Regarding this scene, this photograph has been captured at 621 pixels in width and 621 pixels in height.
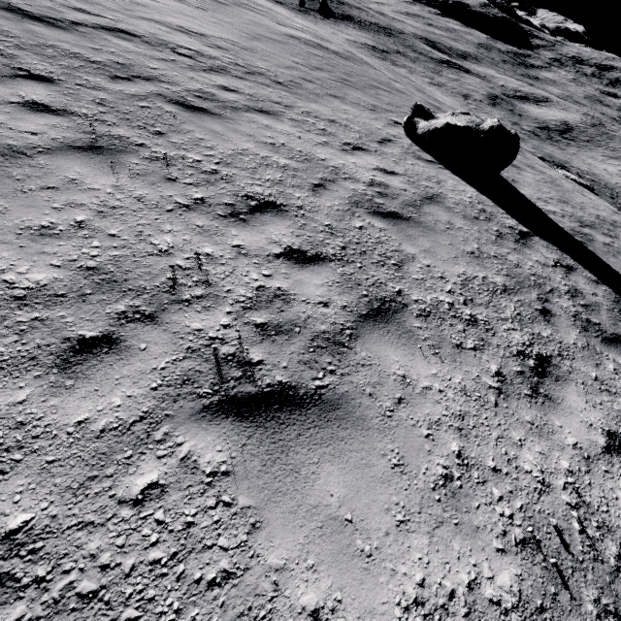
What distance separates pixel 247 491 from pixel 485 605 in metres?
1.68

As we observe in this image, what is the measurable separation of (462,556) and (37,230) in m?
4.32

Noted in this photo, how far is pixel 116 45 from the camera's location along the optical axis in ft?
21.9

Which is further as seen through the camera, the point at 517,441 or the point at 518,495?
the point at 517,441

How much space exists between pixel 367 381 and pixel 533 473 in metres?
1.66

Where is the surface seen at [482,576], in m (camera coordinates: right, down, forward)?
(1.15, 1.78, 2.08)

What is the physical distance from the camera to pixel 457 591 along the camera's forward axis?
1978 millimetres

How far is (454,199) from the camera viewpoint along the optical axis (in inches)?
269

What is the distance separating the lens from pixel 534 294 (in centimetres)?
511

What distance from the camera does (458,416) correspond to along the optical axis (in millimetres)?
2918

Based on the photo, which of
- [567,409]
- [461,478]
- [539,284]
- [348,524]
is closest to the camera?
[348,524]

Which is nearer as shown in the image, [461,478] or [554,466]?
[461,478]

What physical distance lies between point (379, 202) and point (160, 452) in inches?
199

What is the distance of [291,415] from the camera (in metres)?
2.41

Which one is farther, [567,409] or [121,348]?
[567,409]

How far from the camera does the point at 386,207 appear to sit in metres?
5.50

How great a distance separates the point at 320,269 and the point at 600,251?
8.15 meters

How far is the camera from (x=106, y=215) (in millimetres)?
3207

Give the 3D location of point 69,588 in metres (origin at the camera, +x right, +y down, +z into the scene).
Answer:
(-1.15, 1.33, 1.49)

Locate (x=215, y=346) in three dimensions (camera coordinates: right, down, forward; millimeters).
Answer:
(-769, 296, 2523)

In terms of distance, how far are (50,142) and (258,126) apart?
357cm

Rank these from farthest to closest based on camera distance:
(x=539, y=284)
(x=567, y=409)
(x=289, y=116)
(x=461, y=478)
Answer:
(x=289, y=116), (x=539, y=284), (x=567, y=409), (x=461, y=478)

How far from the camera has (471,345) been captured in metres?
3.69
